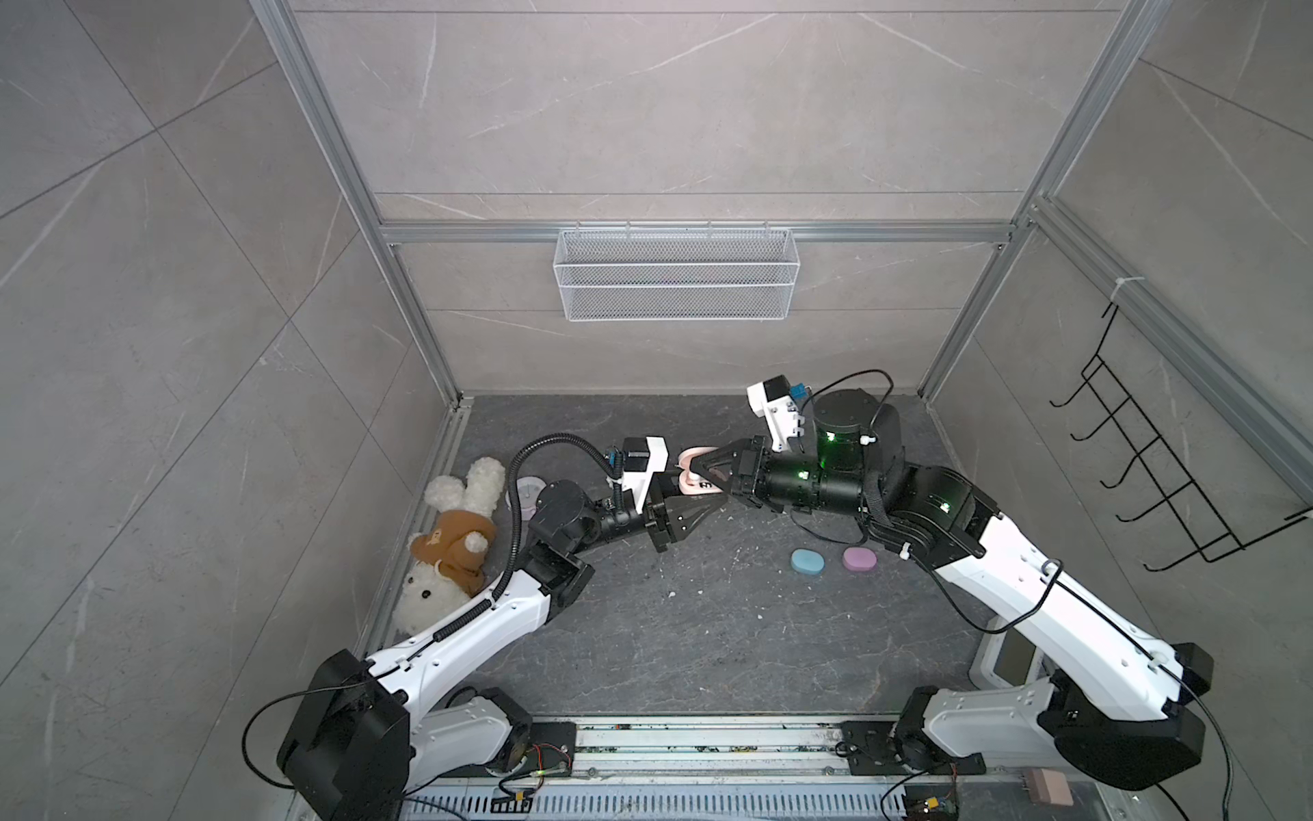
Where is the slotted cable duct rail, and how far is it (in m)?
(712, 769), 0.741 m
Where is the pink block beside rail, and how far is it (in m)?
(1044, 786), 0.701 m
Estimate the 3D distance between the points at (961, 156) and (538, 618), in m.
0.994
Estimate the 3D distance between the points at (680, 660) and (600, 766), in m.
0.191
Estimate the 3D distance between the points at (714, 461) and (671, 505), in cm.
7.3
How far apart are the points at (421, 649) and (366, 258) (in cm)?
78.4
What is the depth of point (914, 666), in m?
0.834
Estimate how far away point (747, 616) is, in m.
0.882
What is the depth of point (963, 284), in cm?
104.3
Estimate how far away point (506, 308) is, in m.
1.081
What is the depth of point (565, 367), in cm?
120.6
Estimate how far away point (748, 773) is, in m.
0.740
